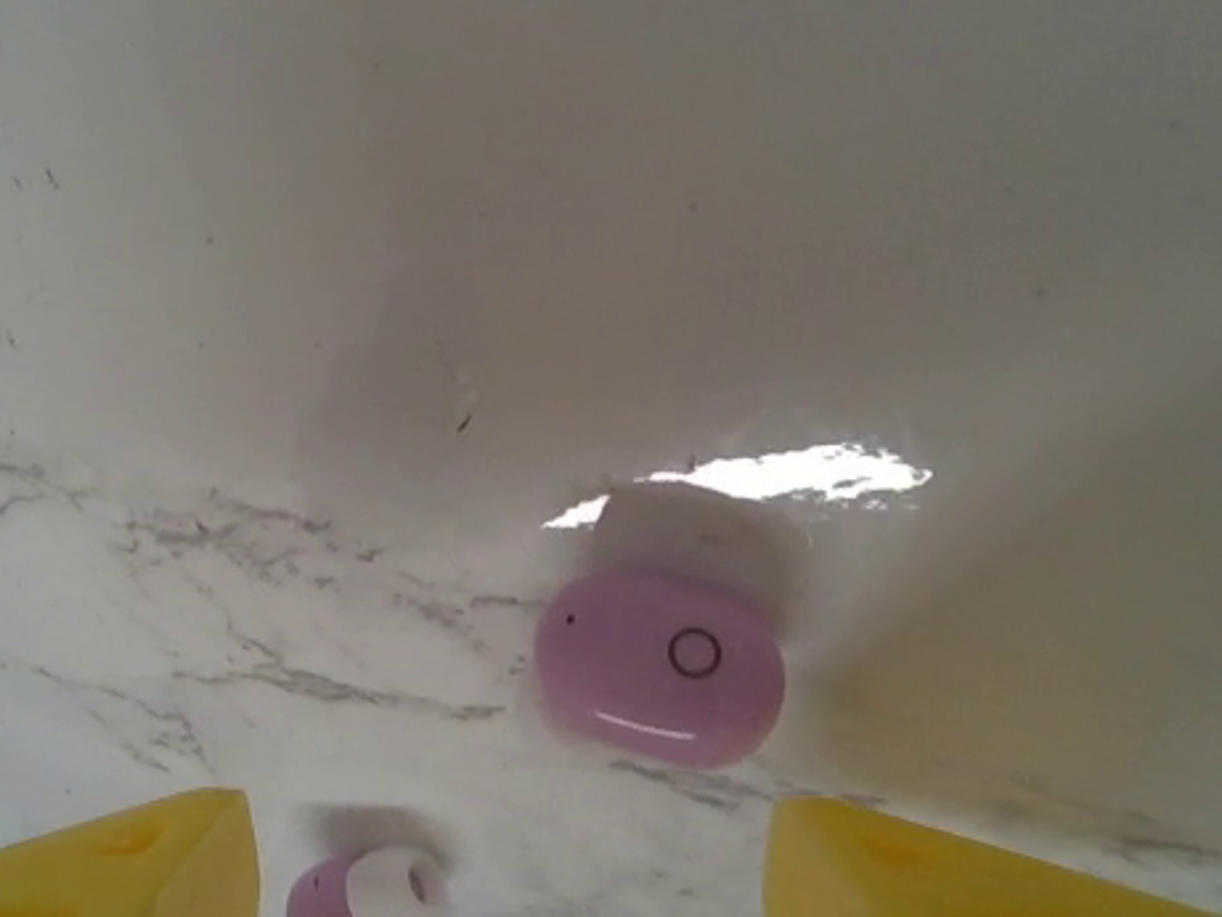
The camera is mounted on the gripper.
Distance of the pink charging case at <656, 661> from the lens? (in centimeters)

8.5 centimeters

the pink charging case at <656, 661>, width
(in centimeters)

2.1 centimeters

